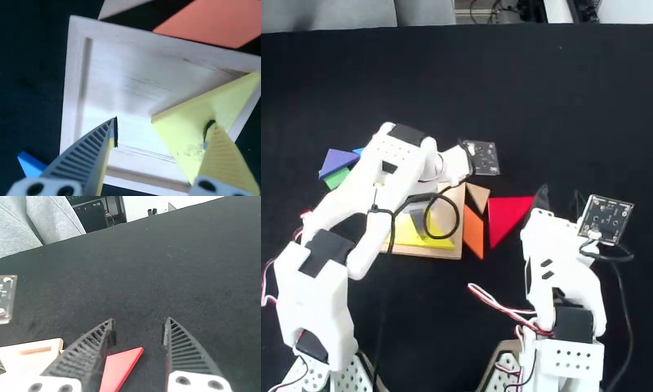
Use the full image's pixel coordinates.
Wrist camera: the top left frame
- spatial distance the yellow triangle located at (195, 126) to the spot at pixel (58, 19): 4.3 inches
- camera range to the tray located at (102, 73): 4.8 inches
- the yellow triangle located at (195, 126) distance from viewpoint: 4.8 inches
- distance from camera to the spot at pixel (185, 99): 4.8 inches
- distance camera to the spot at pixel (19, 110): 5.6 inches
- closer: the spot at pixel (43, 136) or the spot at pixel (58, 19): The spot at pixel (58, 19)
